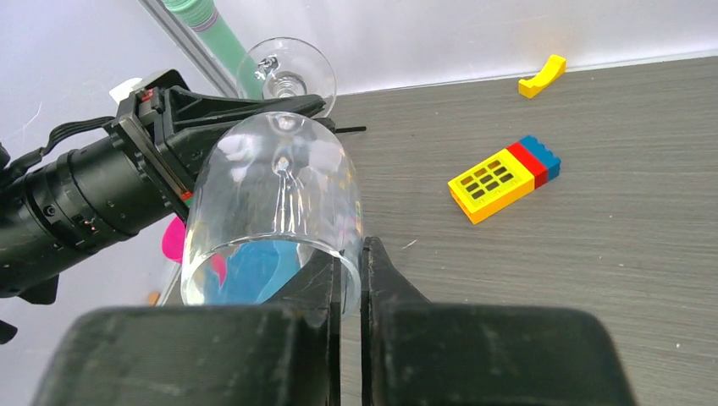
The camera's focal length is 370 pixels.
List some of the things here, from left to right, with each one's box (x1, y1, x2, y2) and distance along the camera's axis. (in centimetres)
- yellow toy brick block: [448, 149, 534, 224]; 49.4 cm
- yellow curved toy block: [518, 55, 566, 99]; 57.8 cm

